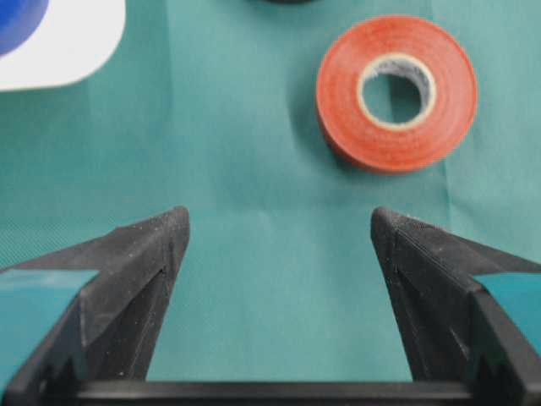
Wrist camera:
what is distance of pixel 346,127 to the camera
Answer in cm. Digits only.

25.3

what is distance of pixel 377,135 to the camera
Answer in cm. Digits only.

25.2

From pixel 494,199, how far is pixel 346,127, in cm? Digits only.

8.3

